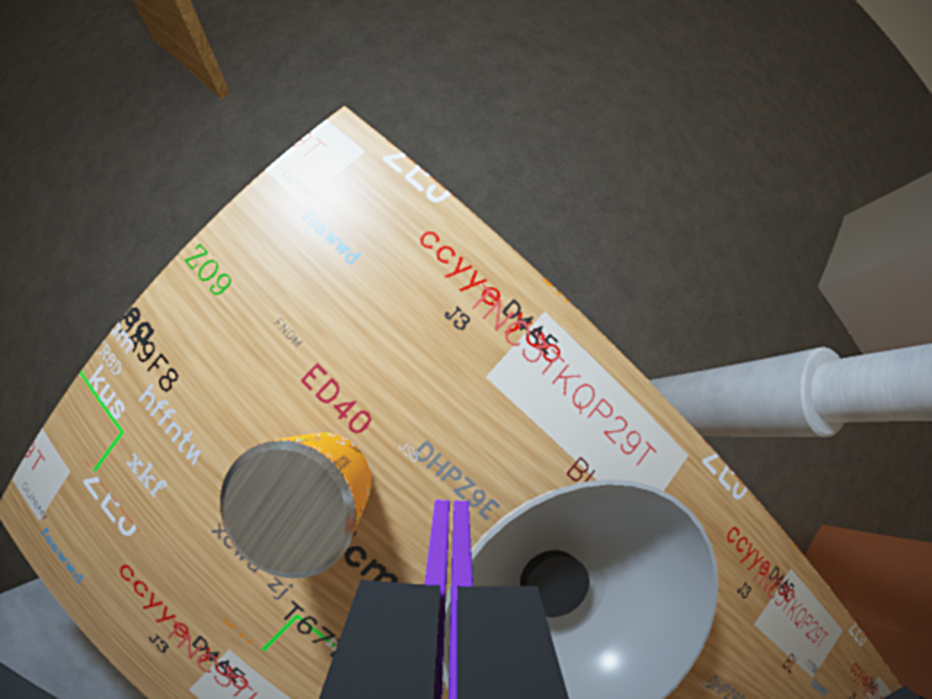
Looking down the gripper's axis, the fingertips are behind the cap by seventeen centimetres.
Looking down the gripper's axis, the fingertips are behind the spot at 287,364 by twenty centimetres.
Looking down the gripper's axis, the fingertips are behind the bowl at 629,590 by eighteen centimetres.
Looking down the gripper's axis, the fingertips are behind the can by seven centimetres.
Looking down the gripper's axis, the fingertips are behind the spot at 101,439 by sixteen centimetres.
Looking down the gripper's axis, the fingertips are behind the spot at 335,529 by seven centimetres.
